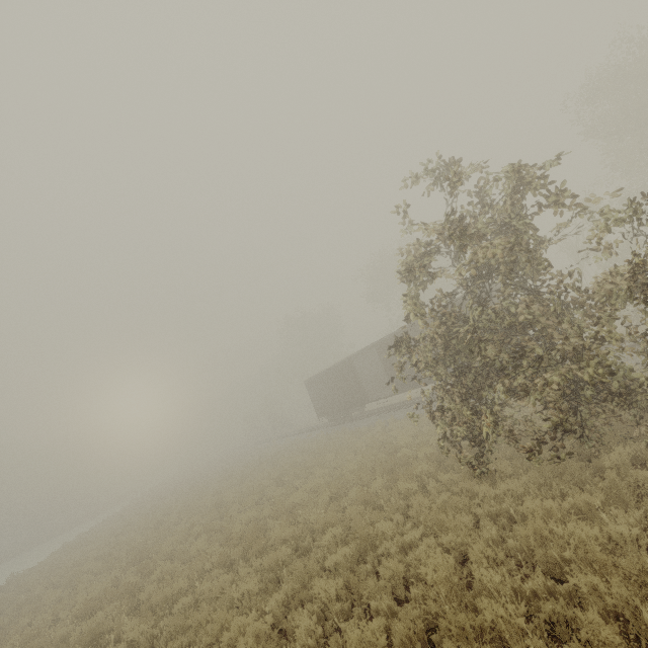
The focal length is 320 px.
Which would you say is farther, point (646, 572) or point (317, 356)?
point (317, 356)

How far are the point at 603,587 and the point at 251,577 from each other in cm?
727

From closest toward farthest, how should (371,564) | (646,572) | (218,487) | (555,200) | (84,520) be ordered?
(646,572)
(555,200)
(371,564)
(218,487)
(84,520)

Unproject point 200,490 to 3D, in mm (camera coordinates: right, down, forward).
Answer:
(-9724, 13165, 25609)

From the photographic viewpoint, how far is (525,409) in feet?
38.7

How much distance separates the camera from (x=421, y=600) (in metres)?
5.02

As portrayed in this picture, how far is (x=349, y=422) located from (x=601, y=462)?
2169cm

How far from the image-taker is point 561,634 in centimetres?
384

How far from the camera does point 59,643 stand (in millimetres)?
8844

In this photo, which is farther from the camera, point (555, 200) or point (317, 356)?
point (317, 356)

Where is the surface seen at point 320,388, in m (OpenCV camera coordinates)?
(-0.31, 5.66, 28.53)

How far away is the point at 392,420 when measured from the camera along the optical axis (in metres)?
20.5

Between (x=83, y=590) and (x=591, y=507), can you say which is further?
(x=83, y=590)

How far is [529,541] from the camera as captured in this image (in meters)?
4.99

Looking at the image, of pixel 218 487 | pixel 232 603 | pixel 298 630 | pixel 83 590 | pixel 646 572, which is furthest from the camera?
pixel 218 487

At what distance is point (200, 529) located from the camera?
45.4ft

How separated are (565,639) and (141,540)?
1955 cm

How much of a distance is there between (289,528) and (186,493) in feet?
76.3

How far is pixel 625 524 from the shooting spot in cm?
472

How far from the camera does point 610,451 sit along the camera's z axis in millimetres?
6777

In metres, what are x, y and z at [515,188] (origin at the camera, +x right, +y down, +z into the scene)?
(3.94, -2.78, 6.66)
